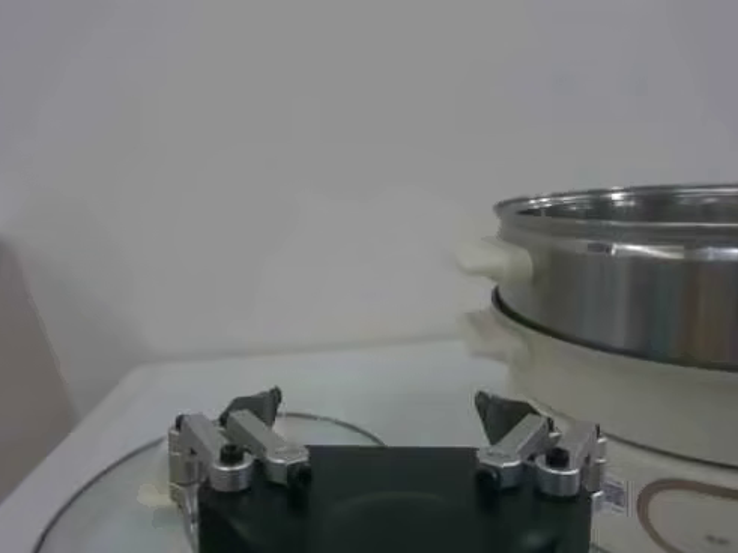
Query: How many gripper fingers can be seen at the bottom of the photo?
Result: Two fingers
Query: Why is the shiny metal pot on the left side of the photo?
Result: The shiny metal pot is actually on the right side of the photo.
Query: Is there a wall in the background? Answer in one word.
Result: Yes
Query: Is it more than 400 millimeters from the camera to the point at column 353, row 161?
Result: yep
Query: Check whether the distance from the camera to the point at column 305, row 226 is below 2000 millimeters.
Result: yep
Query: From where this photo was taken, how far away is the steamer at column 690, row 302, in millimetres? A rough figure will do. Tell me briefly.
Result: Around 259 millimeters.
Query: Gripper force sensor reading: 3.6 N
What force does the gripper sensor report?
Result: 3.6 N
